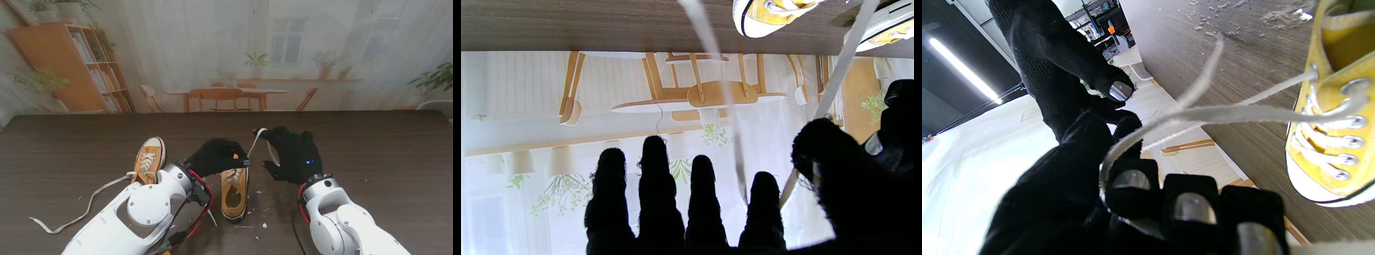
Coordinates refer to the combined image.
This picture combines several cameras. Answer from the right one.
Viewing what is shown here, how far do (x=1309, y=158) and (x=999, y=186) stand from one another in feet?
2.216

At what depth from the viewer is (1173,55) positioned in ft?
1.546

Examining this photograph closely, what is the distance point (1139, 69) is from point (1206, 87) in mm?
459

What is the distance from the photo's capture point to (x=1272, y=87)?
0.242 meters

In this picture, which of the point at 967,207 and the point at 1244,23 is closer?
the point at 1244,23

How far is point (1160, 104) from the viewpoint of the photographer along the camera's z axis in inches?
24.47

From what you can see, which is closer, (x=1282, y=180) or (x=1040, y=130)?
(x=1282, y=180)

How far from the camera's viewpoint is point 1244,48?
0.841ft

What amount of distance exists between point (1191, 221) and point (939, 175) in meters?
0.957

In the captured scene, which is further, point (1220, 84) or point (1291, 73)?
point (1220, 84)

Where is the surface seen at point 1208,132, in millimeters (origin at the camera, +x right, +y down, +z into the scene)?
(167, -13, 481)

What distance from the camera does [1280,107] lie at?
0.792 feet

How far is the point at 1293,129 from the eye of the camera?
162mm

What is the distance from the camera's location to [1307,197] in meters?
0.184

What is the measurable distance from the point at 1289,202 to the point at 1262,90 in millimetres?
192

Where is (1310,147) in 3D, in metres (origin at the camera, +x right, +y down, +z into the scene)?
(0.132, 0.008, 0.149)

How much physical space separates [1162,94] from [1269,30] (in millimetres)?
458

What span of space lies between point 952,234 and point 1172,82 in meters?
0.715

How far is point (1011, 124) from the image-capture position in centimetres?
75.0

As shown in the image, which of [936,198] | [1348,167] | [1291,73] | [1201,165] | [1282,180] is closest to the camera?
[1348,167]

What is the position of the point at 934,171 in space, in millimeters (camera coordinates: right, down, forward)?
(-764, 125, 697)

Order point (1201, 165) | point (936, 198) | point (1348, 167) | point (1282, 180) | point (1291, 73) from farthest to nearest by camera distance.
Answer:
point (936, 198)
point (1201, 165)
point (1282, 180)
point (1291, 73)
point (1348, 167)

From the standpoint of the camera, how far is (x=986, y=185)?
0.563m
